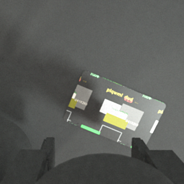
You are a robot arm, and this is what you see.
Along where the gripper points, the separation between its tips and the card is 37 millimetres.
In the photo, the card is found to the right of the gripper.
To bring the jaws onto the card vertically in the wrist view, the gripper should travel 22 millimetres up.
